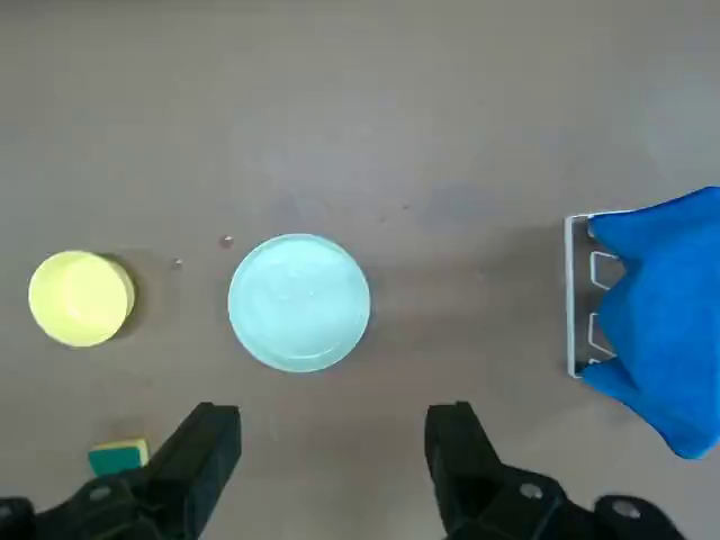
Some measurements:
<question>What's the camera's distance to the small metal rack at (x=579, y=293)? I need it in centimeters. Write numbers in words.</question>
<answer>Fifty-nine centimetres</answer>
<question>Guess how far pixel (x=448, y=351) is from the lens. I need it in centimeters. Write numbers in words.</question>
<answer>Sixty centimetres</answer>
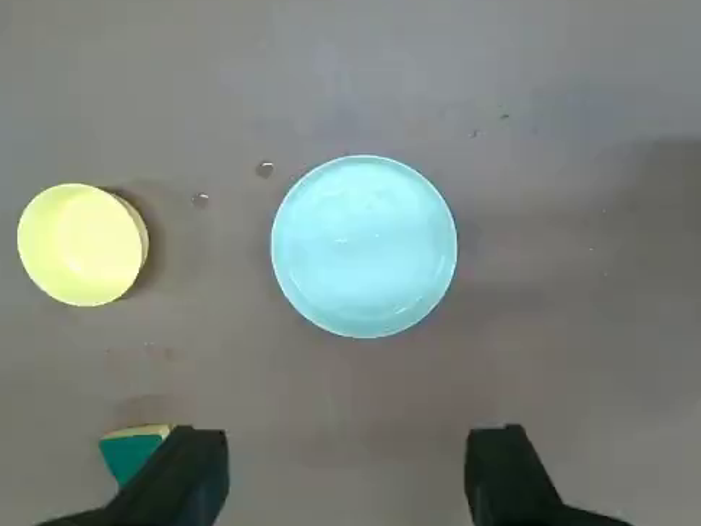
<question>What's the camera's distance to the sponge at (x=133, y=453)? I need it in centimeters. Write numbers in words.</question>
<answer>Sixty-one centimetres</answer>
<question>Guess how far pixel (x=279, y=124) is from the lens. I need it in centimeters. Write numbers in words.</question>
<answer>Fifty-five centimetres</answer>
